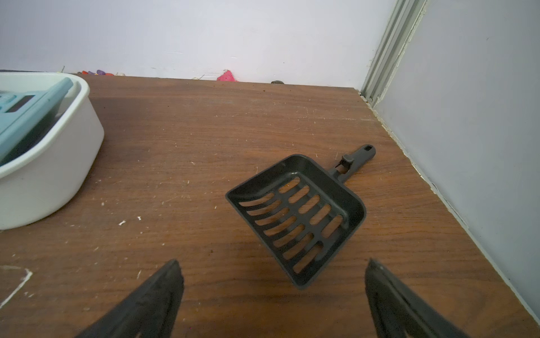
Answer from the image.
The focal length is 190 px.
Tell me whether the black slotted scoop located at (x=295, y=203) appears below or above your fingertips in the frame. Above.
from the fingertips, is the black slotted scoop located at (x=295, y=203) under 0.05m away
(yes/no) No.
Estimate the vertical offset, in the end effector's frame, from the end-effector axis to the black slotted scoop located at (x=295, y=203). Down by 0.043m.
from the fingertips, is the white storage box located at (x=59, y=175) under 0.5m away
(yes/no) Yes.
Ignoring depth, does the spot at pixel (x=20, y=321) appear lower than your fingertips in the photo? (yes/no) Yes.
